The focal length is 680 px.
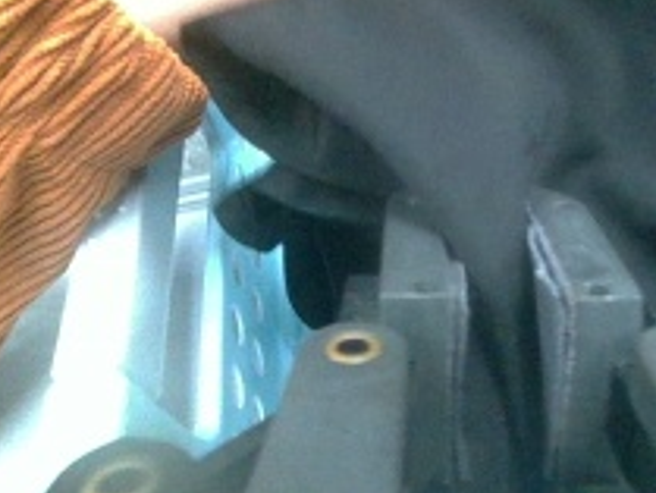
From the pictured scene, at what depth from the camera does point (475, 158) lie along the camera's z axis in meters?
0.095

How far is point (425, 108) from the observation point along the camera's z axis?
96mm

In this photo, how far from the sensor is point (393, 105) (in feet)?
0.312

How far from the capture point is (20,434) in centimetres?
19.9

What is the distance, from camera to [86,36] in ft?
0.384

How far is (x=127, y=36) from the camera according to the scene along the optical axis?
0.393 feet

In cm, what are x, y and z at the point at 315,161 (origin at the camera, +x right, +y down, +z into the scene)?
(-0.2, -1.5, 11.9)

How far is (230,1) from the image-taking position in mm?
110

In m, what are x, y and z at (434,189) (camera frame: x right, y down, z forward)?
(0.015, -0.008, 0.092)

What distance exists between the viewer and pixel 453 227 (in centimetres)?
9.0

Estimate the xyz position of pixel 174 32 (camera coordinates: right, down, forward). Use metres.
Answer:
(-0.025, -0.036, 0.117)

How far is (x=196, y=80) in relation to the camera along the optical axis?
11.5 centimetres
